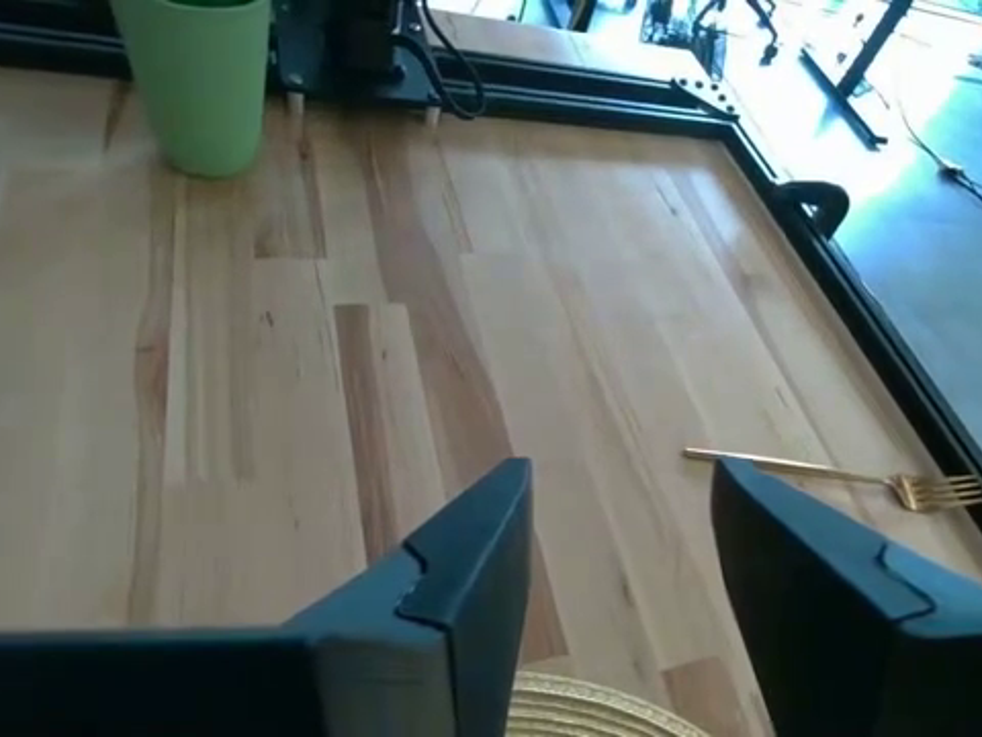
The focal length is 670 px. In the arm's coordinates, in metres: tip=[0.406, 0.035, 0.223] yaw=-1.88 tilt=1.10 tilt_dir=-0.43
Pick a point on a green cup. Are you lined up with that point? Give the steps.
Green cup: at (195, 39)
Going straight down, the gripper lands: below the picture
Error right in the picture ≈ -0.200 m
Error up in the picture ≈ 0.319 m
Picture right, in the arm's axes = (cos(yaw), sin(yaw)) = (cos(-1.88), sin(-1.88)) = (-0.304, -0.953)
Picture up, in the arm's axes = (-sin(yaw), cos(yaw)) = (0.953, -0.304)
Move = error right × picture right + error up × picture up = -0.200 × (-0.304, -0.953) + 0.319 × (0.953, -0.304) = (0.365, 0.094) m
Goal = tip + move = (0.406, 0.035) + (0.365, 0.094) = (0.771, 0.129) m
Length of the move = √(0.365² + 0.094²) = 0.377 m
Lined up (within 0.02 m)? 0.377 ≥ 0.02, so no
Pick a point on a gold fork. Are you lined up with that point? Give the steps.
Gold fork: at (927, 494)
Going straight down, the gripper lands: below the picture
Error right in the picture ≈ 0.310 m
Error up in the picture ≈ 0.185 m
Picture right, in the arm's axes = (cos(yaw), sin(yaw)) = (cos(-1.88), sin(-1.88)) = (-0.304, -0.953)
Picture up, in the arm's axes = (-sin(yaw), cos(yaw)) = (0.953, -0.304)
Move = error right × picture right + error up × picture up = 0.310 × (-0.304, -0.953) + 0.185 × (0.953, -0.304) = (0.082, -0.352) m
Goal = tip + move = (0.406, 0.035) + (0.082, -0.352) = (0.488, -0.317) m
Length of the move = √(0.082² + (-0.352)²) = 0.361 m
Lined up (within 0.02 m)? 0.361 ≥ 0.02, so no
